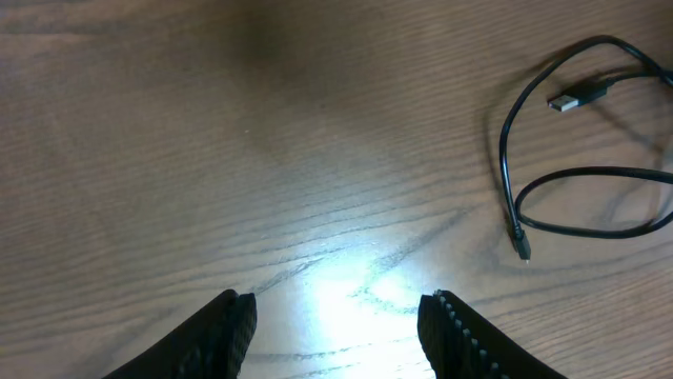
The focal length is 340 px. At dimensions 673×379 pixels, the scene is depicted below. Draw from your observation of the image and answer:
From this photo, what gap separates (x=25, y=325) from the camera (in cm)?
22.7

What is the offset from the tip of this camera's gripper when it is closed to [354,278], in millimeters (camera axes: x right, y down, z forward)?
(12, 29, 149)

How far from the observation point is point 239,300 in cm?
8.3

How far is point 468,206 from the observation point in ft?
0.804

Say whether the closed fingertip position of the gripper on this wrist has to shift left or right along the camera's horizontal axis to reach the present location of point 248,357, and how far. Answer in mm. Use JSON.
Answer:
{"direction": "left", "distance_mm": 21}

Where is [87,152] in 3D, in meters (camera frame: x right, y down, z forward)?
(-0.161, -0.024, 0.216)

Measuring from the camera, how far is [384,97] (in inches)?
9.04

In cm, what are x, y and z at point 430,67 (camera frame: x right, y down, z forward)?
(6.2, -8.2, 23.0)

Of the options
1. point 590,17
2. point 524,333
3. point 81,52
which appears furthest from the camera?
point 524,333

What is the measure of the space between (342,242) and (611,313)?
0.224m

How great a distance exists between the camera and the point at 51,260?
0.223 metres

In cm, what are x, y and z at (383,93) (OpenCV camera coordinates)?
(2.9, -6.5, 22.9)

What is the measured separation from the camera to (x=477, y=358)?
61 millimetres

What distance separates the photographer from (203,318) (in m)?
0.073

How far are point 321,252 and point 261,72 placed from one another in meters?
0.127

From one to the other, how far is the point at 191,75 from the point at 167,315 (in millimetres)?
163

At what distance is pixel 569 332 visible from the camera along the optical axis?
26.7cm

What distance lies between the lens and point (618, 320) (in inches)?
10.61

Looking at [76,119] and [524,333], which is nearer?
[76,119]

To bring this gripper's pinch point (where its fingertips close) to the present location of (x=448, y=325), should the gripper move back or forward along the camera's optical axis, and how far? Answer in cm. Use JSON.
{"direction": "back", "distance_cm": 2.1}

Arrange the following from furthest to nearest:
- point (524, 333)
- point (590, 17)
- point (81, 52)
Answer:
point (524, 333) → point (590, 17) → point (81, 52)

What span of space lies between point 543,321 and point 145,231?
29.9 centimetres

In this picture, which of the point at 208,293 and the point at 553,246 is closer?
the point at 208,293

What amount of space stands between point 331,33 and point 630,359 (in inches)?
13.56

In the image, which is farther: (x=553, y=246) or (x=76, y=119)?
(x=553, y=246)

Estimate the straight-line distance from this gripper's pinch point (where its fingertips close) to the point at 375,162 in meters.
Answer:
0.151

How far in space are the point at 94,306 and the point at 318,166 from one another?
0.179 m
